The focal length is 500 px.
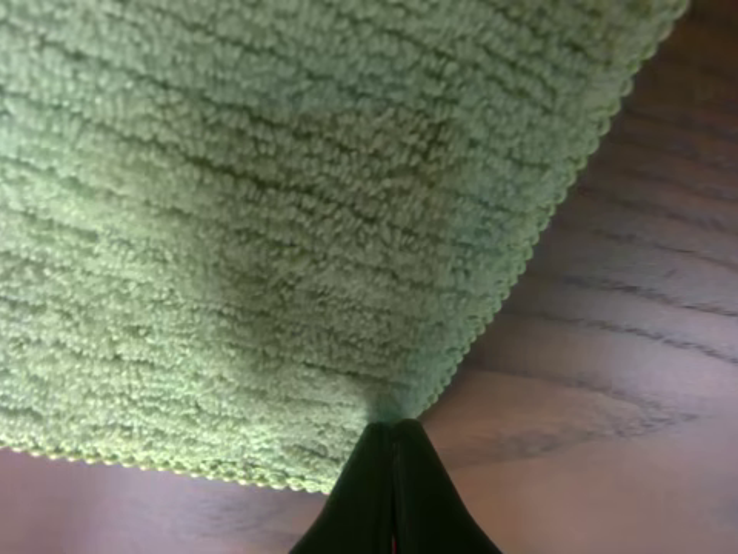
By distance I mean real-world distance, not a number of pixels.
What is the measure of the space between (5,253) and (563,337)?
3.61 inches

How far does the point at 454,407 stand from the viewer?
0.099m

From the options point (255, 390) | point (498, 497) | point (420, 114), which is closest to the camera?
point (420, 114)

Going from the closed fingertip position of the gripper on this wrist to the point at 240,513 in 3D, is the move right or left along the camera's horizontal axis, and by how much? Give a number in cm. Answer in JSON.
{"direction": "left", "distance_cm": 3.1}

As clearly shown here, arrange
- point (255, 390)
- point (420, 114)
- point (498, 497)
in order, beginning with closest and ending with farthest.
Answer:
point (420, 114), point (255, 390), point (498, 497)

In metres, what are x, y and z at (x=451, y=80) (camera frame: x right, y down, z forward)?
(0.011, -0.026, 0.065)

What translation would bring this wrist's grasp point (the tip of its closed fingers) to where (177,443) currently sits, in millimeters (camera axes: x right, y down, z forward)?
(-40, -2, 2)

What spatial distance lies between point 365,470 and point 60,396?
55 millimetres

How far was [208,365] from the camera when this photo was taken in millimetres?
87

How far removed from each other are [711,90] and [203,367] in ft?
0.295

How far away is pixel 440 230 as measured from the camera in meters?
0.077

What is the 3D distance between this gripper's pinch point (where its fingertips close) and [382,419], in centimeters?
0.7

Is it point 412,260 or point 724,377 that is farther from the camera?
point 724,377

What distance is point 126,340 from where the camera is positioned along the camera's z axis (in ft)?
0.272

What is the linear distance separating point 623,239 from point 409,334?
39 mm

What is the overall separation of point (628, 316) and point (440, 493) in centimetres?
5.1

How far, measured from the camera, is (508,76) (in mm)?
65

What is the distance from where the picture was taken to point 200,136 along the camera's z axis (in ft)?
0.218

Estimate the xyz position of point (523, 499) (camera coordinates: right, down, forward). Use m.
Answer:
(0.038, 0.054, 0.120)

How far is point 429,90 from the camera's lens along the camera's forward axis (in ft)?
0.214

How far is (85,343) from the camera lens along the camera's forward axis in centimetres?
8.2

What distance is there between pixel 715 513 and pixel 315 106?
15.4 centimetres

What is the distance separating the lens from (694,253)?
0.084 m

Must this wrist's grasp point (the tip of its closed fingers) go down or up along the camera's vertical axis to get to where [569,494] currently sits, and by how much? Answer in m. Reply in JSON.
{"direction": "down", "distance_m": 0.020}

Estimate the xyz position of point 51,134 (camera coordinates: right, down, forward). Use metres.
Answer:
(-0.041, -0.018, 0.065)

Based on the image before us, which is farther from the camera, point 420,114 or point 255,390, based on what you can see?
point 255,390

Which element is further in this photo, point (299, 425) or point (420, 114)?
point (299, 425)
